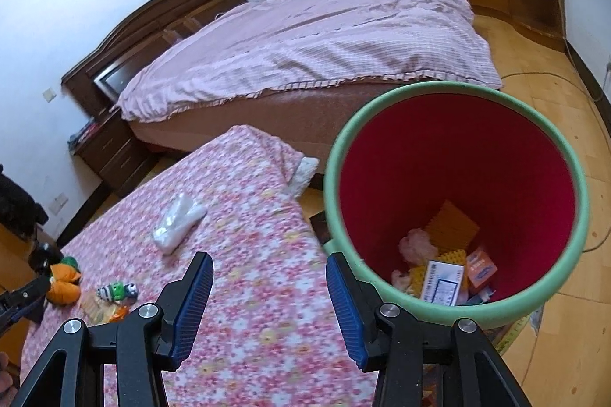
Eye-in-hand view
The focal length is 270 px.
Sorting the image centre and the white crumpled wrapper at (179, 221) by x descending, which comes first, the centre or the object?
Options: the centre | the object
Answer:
the centre
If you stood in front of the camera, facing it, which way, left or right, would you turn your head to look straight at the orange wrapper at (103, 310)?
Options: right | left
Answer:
right
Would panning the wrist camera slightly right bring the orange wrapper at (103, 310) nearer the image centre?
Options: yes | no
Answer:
no
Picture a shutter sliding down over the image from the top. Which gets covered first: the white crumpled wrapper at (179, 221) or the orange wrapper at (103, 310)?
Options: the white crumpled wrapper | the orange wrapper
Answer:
the white crumpled wrapper
